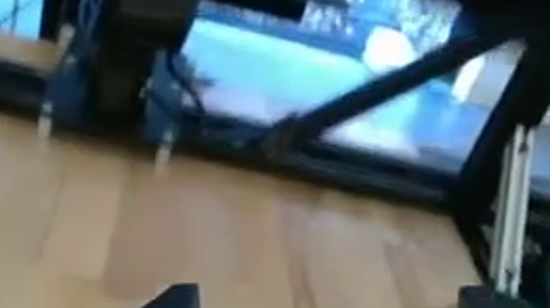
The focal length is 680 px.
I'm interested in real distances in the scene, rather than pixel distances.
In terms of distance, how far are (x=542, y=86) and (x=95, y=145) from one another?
1.324 ft

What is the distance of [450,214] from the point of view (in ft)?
2.285

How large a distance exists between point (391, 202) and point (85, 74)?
321mm

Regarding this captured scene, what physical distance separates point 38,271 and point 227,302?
0.132m

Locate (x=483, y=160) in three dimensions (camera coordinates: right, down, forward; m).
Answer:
(0.200, 0.007, 0.664)

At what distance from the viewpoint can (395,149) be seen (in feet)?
2.433

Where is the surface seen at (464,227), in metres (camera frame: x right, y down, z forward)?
(0.189, 0.074, 0.684)

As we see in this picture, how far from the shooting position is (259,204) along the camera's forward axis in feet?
1.985

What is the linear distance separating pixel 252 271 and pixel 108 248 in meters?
0.111

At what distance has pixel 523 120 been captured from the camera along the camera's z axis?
2.101 ft

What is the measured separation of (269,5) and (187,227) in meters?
0.546

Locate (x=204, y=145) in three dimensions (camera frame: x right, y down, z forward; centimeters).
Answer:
(-6.6, -0.7, 63.2)

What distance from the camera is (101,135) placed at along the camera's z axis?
60.8 cm

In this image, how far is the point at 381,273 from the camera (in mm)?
574

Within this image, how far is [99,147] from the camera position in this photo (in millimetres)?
602

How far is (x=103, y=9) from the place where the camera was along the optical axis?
1.823 feet

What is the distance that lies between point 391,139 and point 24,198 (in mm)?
413

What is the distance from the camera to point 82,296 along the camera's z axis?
44.0cm
